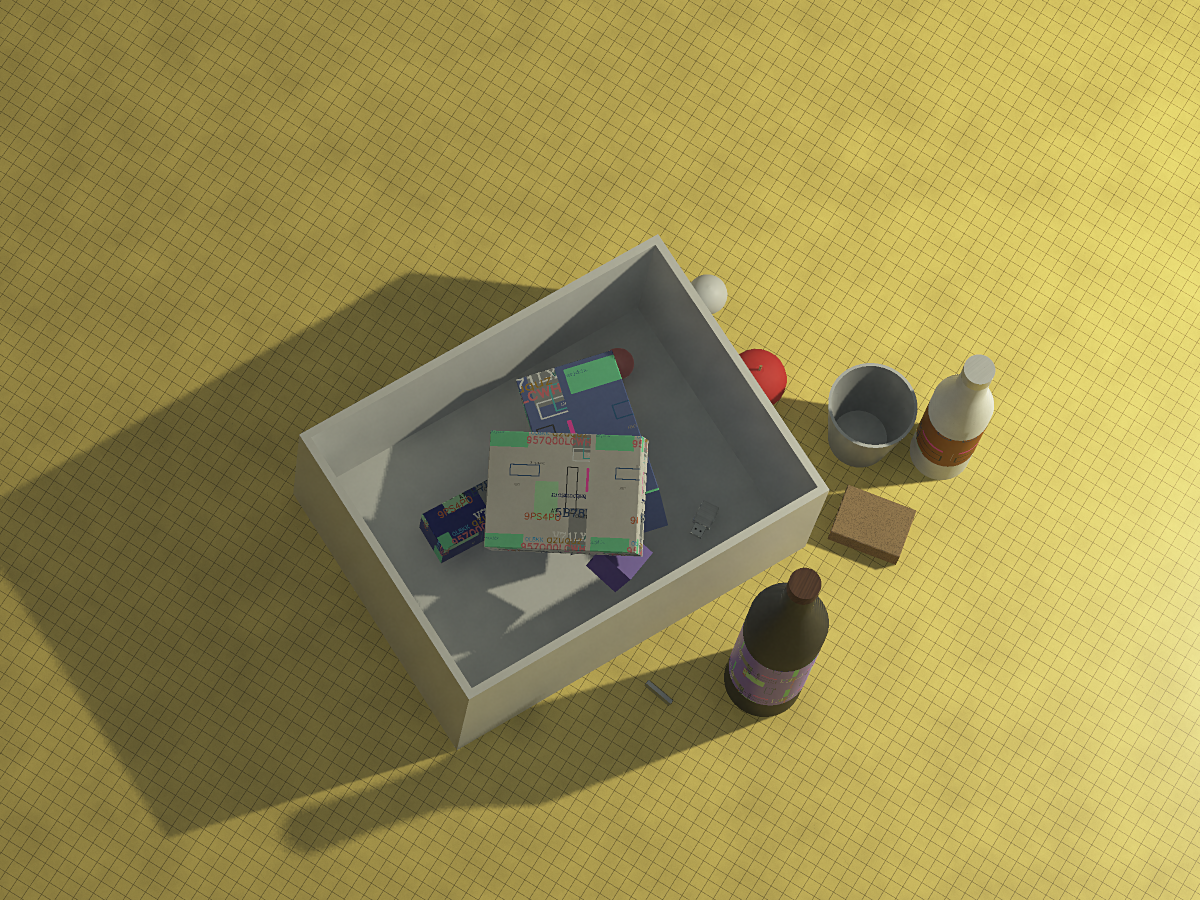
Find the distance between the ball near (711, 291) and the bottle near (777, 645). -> 0.44 meters.
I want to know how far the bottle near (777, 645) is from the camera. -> 4.37 meters.
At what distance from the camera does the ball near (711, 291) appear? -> 4.66 meters.
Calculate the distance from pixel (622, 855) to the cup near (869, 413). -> 0.51 meters.
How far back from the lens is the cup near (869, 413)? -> 4.67 meters.
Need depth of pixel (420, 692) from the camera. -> 4.53 meters.
